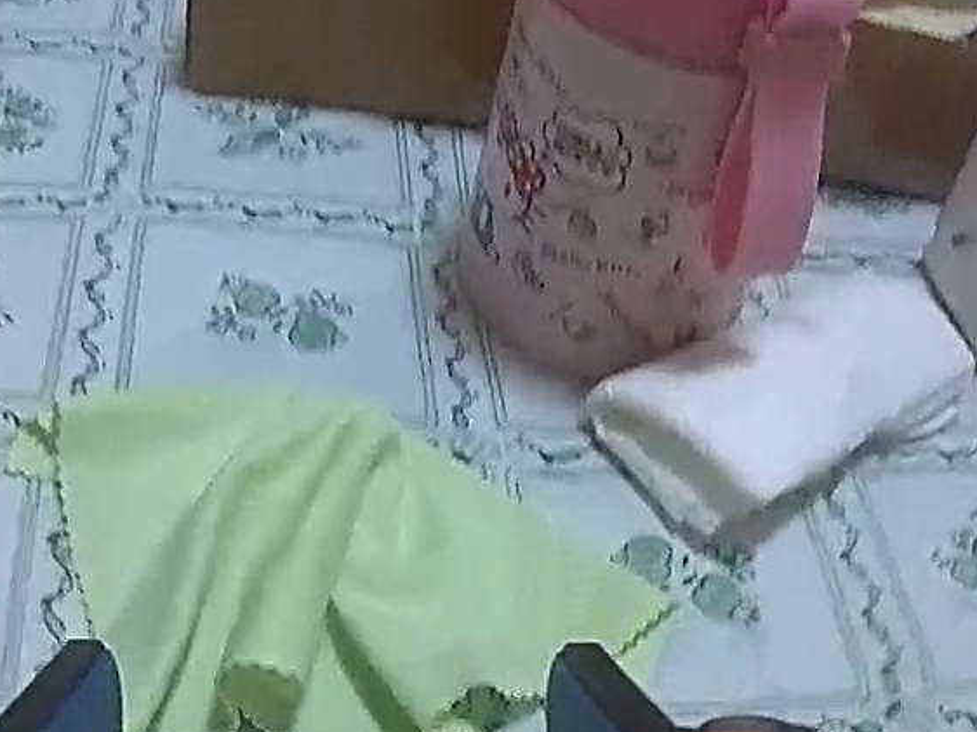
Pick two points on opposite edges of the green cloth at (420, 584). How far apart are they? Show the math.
Real size: about 14.3 cm
Edge pixels: (71, 569), (666, 595)
Apparent size = sqrt((666 - 71)^2 + (595 - 569)^2) = 596 px
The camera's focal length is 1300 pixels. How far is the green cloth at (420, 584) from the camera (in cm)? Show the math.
Distance from the camera = focal length * real size / apparent size = 1300 * 14.3 / 596 = 31.2 cm
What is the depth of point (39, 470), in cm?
31.1
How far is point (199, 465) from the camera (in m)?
0.314
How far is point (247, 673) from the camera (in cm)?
25.5
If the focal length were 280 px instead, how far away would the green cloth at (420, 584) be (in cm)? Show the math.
Distance from the camera = focal length * real size / apparent size = 280 * 14.3 / 596 = 6.7 cm
